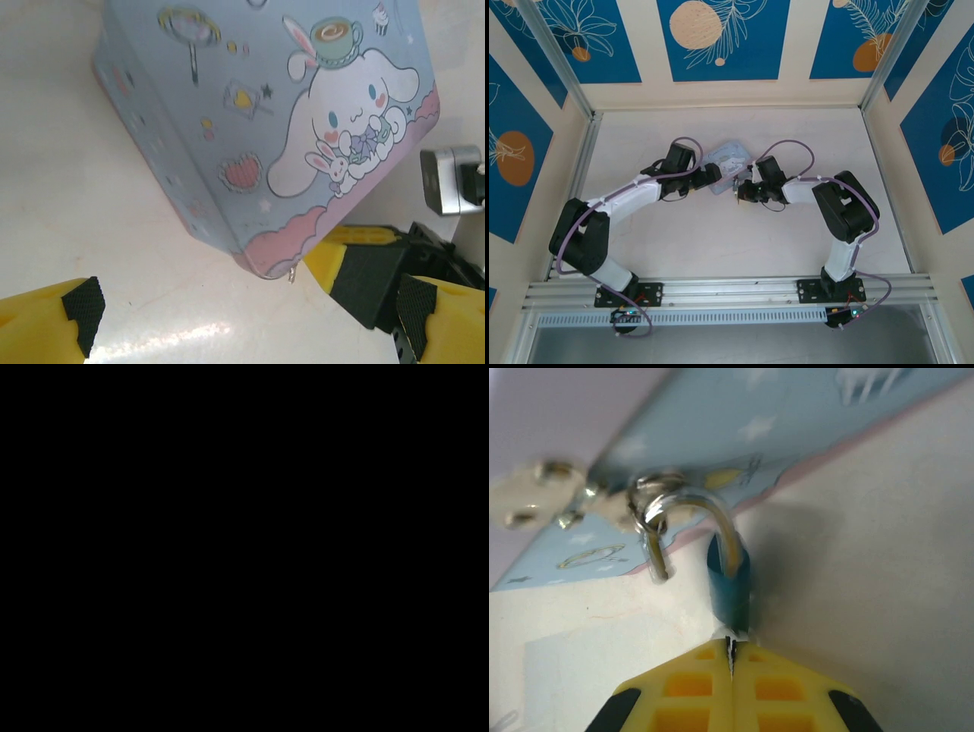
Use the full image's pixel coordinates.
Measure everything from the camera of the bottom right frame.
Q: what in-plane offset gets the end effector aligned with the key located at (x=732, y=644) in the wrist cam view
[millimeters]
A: left: 1 mm, then up: 8 mm
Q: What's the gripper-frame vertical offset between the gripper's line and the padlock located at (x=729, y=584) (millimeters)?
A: up: 26 mm
